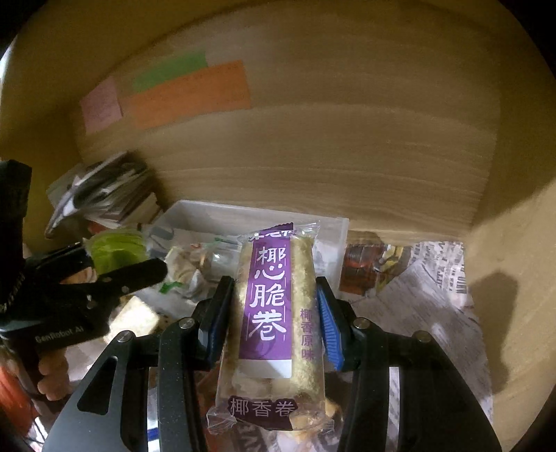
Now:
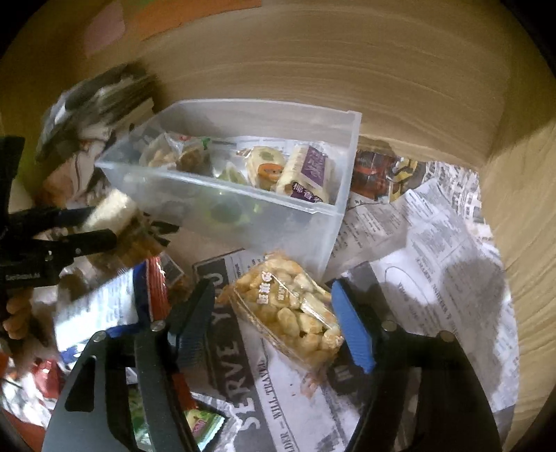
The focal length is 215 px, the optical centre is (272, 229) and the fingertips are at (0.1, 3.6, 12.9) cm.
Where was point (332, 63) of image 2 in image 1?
[321, 165]
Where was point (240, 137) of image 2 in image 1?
[241, 236]
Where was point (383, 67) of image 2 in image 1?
[369, 165]
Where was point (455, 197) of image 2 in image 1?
[439, 271]
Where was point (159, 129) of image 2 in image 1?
[166, 228]
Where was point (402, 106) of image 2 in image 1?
[388, 199]
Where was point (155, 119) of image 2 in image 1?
[161, 219]
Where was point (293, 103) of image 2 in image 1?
[289, 212]
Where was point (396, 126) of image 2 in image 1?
[383, 218]
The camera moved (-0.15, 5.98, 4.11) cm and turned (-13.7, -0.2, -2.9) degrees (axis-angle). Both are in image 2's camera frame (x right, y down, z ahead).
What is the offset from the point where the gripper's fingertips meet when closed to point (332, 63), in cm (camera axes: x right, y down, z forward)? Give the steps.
In image 1: (321, 165)
Lens distortion: too large to triangulate
Depth ≈ 18.2 cm
Right of the camera ≈ 6.8 cm
Down from the camera ≈ -18.9 cm
From the fingertips = (right, down, depth) - fingertips = (6.8, -18.9, 18.2) - (0.1, 3.6, 12.9) = (6.7, -22.5, 5.3) cm
Would closing now pinch that exact spot? no
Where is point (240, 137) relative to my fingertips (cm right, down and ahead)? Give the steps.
In image 1: (241, 236)
Lens distortion: too large to triangulate
Depth ≈ 29.1 cm
Right of the camera ≈ -4.7 cm
Down from the camera ≈ -13.5 cm
From the fingertips = (right, down, depth) - fingertips = (-4.7, -13.5, 29.1) - (0.1, 3.6, 12.9) = (-4.8, -17.1, 16.2) cm
Would closing now pinch that exact spot? no
